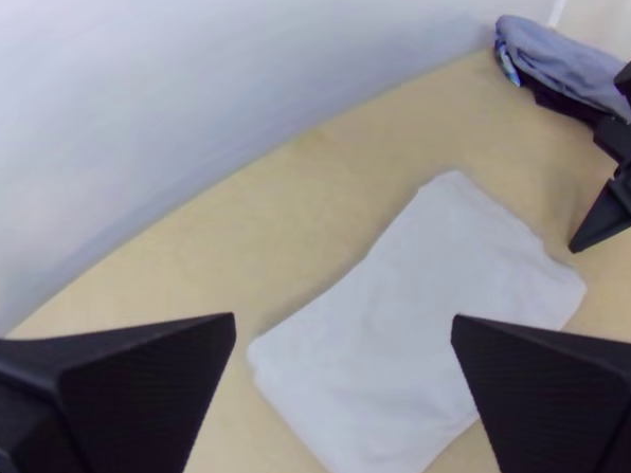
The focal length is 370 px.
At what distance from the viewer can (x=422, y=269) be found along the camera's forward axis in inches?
14.29

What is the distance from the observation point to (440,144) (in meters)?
0.43

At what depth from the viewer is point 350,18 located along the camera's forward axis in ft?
1.44

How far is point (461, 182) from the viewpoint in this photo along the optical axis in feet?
1.33

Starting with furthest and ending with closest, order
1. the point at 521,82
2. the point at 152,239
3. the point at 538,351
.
the point at 521,82 → the point at 152,239 → the point at 538,351

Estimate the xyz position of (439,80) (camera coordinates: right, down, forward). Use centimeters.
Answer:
(18.2, -23.2, 48.4)

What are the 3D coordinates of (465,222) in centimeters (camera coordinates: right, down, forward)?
(16.6, -1.5, 38.2)

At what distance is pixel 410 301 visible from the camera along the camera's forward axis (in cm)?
34.9

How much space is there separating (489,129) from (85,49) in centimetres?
49.4

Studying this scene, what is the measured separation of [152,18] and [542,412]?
0.40 meters

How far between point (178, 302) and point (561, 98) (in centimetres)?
59.0

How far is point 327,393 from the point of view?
31.3 centimetres

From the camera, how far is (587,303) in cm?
32.8

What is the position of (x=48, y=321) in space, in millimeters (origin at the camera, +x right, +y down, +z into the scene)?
(-337, 106, 358)

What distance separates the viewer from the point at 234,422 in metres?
0.31

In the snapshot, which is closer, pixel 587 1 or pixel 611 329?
pixel 611 329

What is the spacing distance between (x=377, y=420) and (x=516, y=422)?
26.1 centimetres

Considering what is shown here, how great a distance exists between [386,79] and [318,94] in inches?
5.81

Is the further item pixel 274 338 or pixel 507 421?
pixel 274 338

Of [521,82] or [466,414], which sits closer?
[466,414]

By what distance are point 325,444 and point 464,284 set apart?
0.689ft

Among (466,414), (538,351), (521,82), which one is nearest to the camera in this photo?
(538,351)

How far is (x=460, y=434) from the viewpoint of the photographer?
0.29 metres
